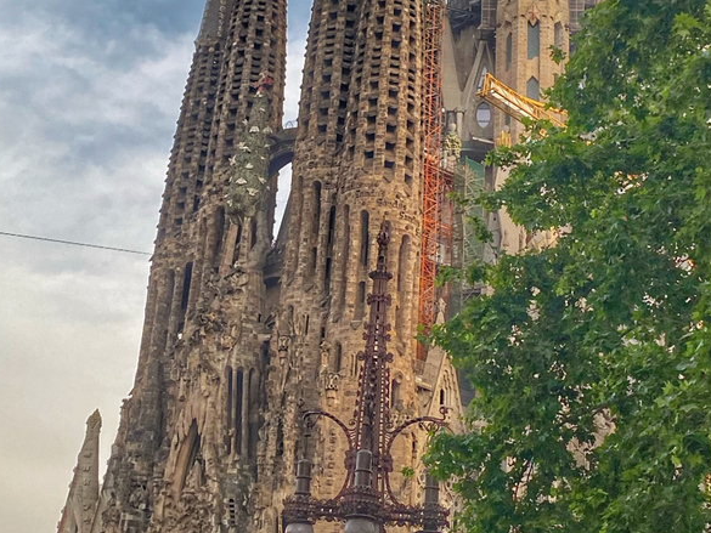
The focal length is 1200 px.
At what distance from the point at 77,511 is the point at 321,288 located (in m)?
13.3

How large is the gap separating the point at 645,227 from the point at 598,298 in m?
0.99

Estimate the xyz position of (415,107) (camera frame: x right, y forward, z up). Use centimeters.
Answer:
(181, 3661, 485)

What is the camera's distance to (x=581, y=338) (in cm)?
1481

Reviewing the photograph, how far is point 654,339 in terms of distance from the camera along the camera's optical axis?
13470 millimetres

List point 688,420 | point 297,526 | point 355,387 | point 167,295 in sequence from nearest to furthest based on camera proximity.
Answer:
point 688,420 < point 297,526 < point 355,387 < point 167,295

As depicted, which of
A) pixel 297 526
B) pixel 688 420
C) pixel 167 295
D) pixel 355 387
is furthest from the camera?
pixel 167 295

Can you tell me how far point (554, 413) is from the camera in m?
14.7

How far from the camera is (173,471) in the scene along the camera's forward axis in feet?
115

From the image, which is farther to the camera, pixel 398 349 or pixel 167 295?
pixel 167 295

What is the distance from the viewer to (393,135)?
35892 millimetres

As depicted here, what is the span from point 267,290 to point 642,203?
26.1 m

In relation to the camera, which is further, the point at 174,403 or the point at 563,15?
the point at 563,15

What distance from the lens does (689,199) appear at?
45.3ft

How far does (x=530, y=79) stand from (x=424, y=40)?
17.4ft

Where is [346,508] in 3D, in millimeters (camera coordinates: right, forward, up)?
(-97, 13736, -2763)

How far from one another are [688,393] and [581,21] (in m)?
6.68

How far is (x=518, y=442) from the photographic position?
14788mm

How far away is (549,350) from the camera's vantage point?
15.0m

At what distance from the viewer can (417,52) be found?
3763cm

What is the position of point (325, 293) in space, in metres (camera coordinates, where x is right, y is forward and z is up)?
(-0.89, 35.32, -0.79)

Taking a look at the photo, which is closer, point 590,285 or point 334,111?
point 590,285

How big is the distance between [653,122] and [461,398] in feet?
83.8
